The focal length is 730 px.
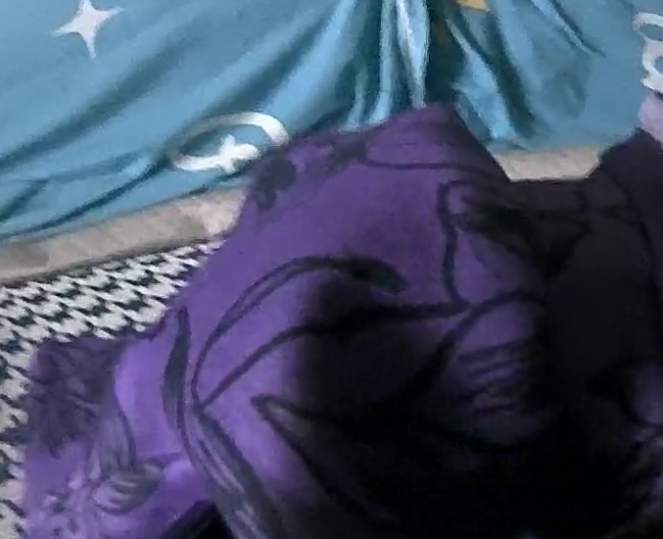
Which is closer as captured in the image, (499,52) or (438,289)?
(438,289)

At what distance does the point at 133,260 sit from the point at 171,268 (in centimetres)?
3.3

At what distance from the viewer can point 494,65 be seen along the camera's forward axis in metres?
0.41

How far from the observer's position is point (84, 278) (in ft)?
1.41

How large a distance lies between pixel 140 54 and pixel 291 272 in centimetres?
33.2

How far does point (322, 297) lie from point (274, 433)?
2.8 centimetres

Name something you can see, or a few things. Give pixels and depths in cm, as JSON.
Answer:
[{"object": "crumpled purple garment", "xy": [399, 359], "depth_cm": 13.7}, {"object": "blue printed sheet", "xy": [545, 45], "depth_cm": 41.3}]

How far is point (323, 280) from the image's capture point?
14.5cm

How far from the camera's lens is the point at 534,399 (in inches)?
5.17

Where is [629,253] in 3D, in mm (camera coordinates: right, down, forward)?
(69, -5, 160)

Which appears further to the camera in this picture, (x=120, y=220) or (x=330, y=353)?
(x=120, y=220)

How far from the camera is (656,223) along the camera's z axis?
0.16 metres

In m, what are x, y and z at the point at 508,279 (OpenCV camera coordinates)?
(0.035, 0.002, 0.140)

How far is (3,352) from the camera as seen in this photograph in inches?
15.10

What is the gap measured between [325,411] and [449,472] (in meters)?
0.03

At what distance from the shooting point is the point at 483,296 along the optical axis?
0.14m

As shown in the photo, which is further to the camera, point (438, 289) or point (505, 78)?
point (505, 78)

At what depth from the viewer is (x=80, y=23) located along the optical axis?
1.418ft
